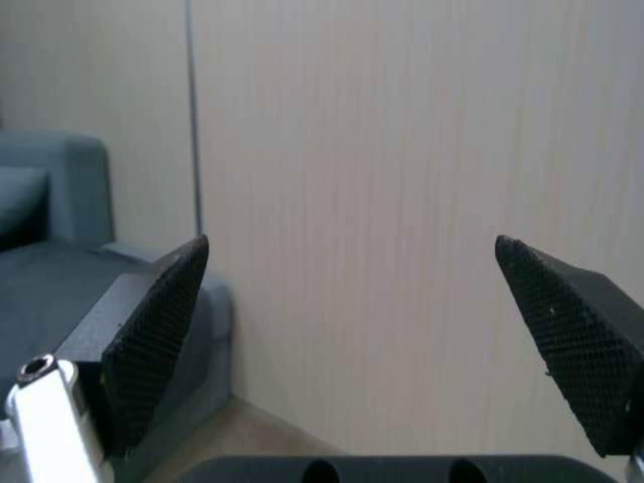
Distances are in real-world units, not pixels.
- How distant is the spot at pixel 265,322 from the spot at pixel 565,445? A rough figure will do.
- about 69cm
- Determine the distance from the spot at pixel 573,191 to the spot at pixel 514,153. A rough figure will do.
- about 10cm
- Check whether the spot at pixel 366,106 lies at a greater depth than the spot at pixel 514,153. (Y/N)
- Y
